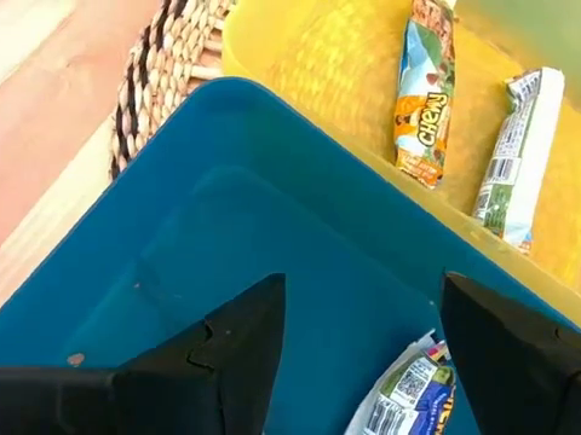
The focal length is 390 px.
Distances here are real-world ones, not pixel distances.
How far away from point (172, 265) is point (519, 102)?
0.778 ft

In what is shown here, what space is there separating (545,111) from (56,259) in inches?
10.11

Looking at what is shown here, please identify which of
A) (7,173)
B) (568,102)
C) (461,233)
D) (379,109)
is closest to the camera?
(461,233)

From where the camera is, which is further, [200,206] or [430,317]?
[200,206]

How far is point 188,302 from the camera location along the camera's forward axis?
0.615ft

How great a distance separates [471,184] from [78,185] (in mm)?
220

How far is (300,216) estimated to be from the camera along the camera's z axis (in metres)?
0.21

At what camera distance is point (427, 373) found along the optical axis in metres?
0.17

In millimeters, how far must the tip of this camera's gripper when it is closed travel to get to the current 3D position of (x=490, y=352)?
46

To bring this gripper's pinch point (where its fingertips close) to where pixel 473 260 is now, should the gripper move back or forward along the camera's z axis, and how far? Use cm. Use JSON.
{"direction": "forward", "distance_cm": 5.2}

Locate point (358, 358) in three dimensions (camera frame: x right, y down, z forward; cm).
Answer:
(3.5, 7.3, 19.9)

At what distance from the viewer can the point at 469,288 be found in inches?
3.41

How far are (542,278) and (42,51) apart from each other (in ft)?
0.86

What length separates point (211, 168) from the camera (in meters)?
0.20

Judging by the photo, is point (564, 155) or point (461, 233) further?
point (564, 155)

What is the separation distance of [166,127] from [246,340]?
90 mm

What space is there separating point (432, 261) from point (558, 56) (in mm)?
193

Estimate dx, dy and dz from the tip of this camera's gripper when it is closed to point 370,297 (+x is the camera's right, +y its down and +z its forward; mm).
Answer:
(27, 23, 100)

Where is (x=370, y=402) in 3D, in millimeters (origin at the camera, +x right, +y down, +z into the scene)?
(39, 89, 184)

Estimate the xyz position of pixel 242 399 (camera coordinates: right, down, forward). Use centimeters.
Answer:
(-0.8, 3.2, 6.8)

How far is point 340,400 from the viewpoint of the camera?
0.19 meters

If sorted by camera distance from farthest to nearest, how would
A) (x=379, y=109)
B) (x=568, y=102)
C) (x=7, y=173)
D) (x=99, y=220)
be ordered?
(x=568, y=102) → (x=379, y=109) → (x=7, y=173) → (x=99, y=220)

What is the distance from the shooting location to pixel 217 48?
0.23m

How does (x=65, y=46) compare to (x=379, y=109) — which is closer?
(x=65, y=46)

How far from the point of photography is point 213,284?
192 millimetres

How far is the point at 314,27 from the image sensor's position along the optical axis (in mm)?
242

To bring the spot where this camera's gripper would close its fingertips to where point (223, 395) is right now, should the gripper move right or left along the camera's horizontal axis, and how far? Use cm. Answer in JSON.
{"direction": "left", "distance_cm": 2.7}
